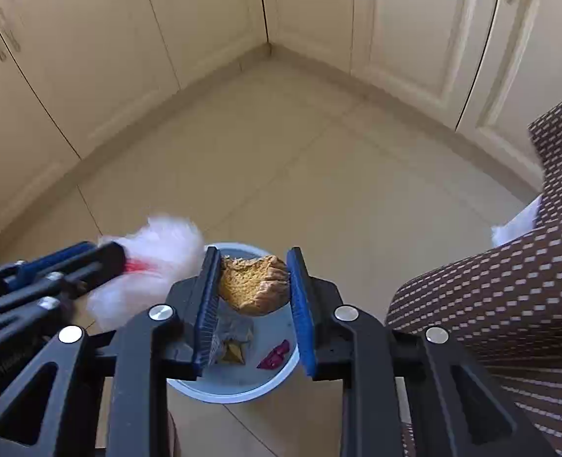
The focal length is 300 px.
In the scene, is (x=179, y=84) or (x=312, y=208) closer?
(x=312, y=208)

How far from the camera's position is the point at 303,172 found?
83.1cm

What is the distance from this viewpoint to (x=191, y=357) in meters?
0.068

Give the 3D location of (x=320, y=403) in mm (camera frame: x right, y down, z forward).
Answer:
(89, 369, 557)

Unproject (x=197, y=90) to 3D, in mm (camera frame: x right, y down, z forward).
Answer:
(-298, -491, 979)

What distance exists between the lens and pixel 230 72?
1039mm

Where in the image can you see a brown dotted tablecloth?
[547,296]

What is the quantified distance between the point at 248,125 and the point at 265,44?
17.11 inches

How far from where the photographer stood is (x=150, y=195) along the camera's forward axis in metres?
0.820

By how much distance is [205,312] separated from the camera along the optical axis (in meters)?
0.083

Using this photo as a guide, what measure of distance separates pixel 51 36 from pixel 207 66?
569 mm

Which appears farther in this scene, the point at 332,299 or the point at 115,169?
the point at 115,169

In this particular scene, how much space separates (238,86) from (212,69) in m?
0.118

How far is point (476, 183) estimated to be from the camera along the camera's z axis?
0.775m

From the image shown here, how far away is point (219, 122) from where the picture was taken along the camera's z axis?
94.4 centimetres

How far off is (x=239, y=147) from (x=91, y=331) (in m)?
0.679

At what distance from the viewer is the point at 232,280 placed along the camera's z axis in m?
0.117
